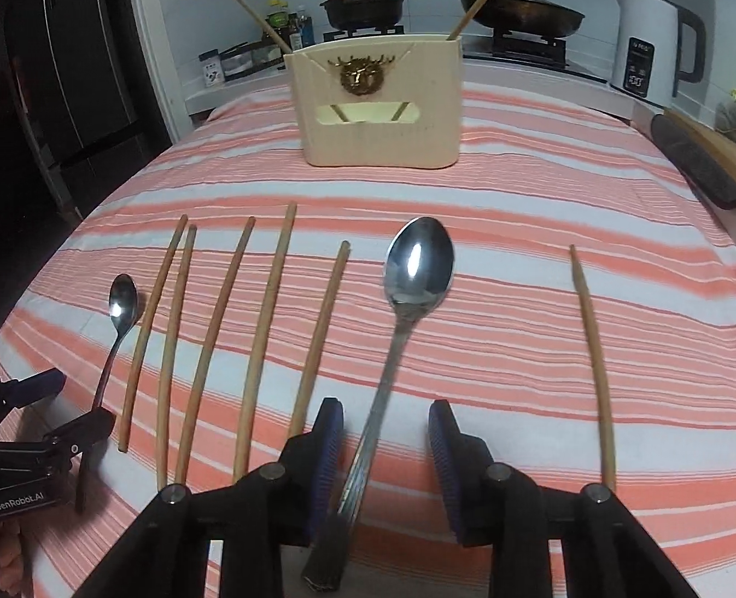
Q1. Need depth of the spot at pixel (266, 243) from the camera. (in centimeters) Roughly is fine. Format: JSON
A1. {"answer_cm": 24}

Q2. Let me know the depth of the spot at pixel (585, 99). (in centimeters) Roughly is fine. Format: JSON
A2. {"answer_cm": 44}

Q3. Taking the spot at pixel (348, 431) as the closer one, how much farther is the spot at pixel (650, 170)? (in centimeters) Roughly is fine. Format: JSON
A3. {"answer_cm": 13}

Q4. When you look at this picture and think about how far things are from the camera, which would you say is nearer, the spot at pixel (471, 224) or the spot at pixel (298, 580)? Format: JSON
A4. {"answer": "spot at pixel (298, 580)"}

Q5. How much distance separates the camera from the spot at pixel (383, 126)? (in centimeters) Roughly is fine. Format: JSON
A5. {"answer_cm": 28}

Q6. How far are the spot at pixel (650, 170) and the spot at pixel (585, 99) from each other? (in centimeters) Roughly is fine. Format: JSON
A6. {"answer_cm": 27}

